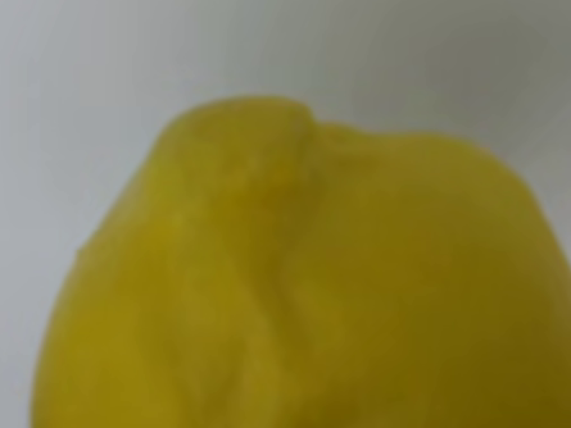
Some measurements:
Please report the distance between the lens and point (10, 22). In meters, please. Number only.
0.157

Can you tell how far point (494, 140) is from the camera (meters)? Number only.
0.165

How far does the camera sit from point (322, 39) (meters)? Number only.
0.155

Point (567, 107) is how far from the camera (meters)? Number only.
0.160

Say the depth of point (403, 14). In meters, please. Number only.
0.151

How far away does point (90, 176) sit from the point where this was shot (meters)? Number only.
0.176

Checking: how far is point (501, 162) from my camera right now (meters)? Number only.
0.163

